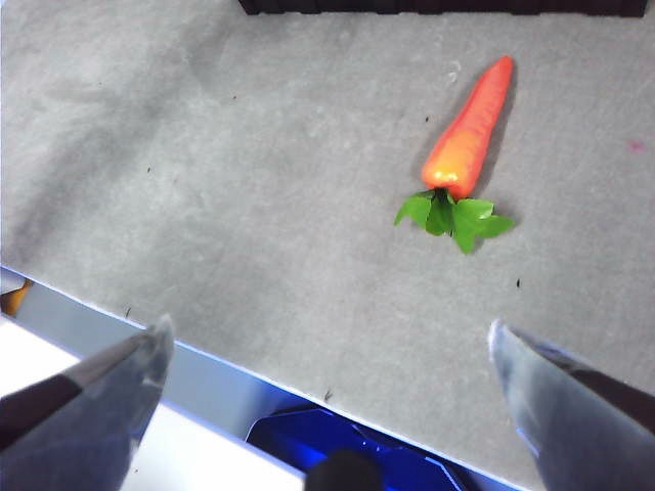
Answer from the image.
What's the distance to the spot at x=94, y=131 from the camera position (cm)? Just the number.
55.9
How much further away from here is the spot at x=193, y=129 than the spot at x=280, y=474 (cm)? Just the number.
16.2
47 centimetres — is the spot at x=51, y=49 closer than that to the camera?
no
distance camera the spot at x=51, y=199
Report lengths in cm. Just the number.
53.9
Seen from the camera, which is farther off, the spot at x=618, y=306 or the spot at x=64, y=458?
spot at x=618, y=306
The spot at x=51, y=49 to the spot at x=64, y=458, how far (cm)? Just the number.
74.9
